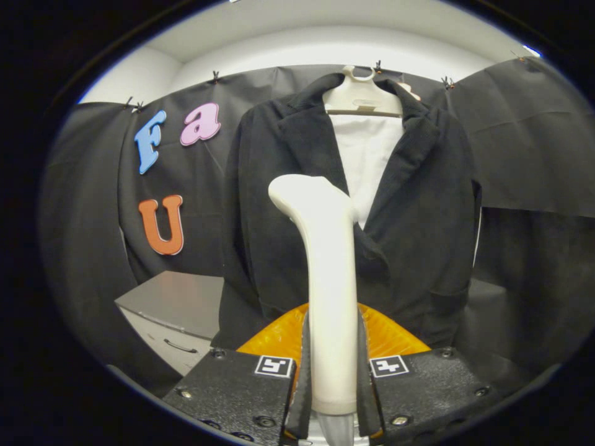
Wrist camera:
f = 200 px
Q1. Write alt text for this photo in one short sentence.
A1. A gripper holds a white handheld device in front of a dark jacket on a hanger.

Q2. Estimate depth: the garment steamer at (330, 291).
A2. Approx. 11.0 cm

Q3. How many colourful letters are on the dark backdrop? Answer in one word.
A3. Three

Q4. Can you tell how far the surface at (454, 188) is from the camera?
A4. Approx. 21.4 cm

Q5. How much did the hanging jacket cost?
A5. Can't tell from the photo.

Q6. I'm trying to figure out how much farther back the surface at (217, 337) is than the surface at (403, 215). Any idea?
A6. Approx. 3.5 cm

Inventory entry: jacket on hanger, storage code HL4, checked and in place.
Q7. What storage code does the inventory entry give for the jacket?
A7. HL4

